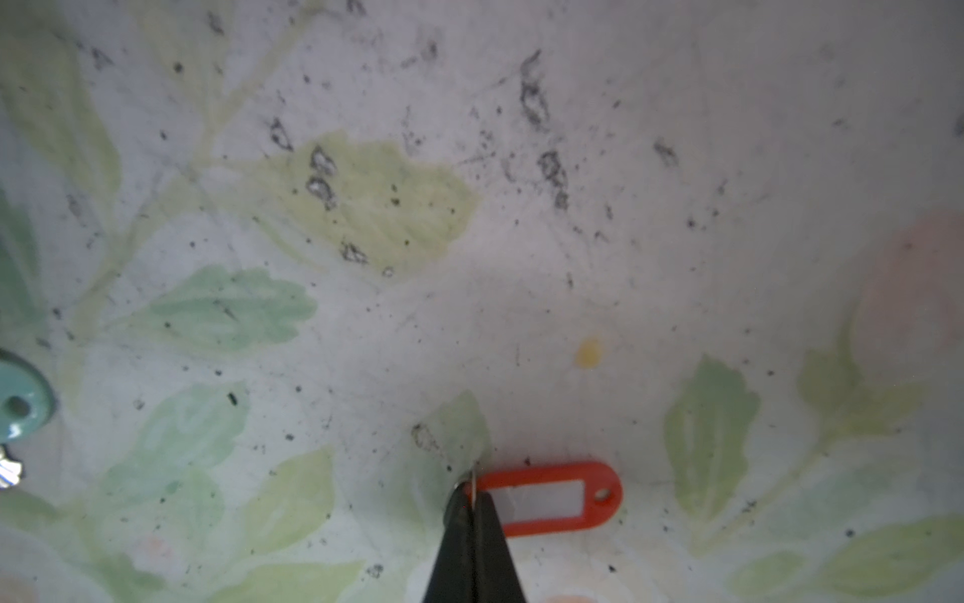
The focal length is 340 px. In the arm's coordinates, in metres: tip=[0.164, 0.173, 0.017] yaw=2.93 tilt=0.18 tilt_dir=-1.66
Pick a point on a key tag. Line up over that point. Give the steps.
Key tag: at (564, 497)
Spot straight below the gripper: (469, 486)
Offset right in the image: about 0.028 m
Offset up in the image: about -0.003 m
Image right, in the arm's axes = (cos(yaw), sin(yaw)) = (cos(2.93), sin(2.93)) = (-0.978, 0.210)
Image up, in the arm's axes = (-sin(yaw), cos(yaw)) = (-0.210, -0.978)
Move = offset right * image right + offset up * image up = 0.028 * (-0.978, 0.210) + (-0.003) * (-0.210, -0.978) = (-0.027, 0.009) m
New position = tip + move = (0.164, 0.173) + (-0.027, 0.009) = (0.137, 0.182) m
Length of the move = sqrt((-0.027)^2 + 0.009^2) = 0.028 m
Lined up already (within 0.02 m)? 0.028 >= 0.02, so no
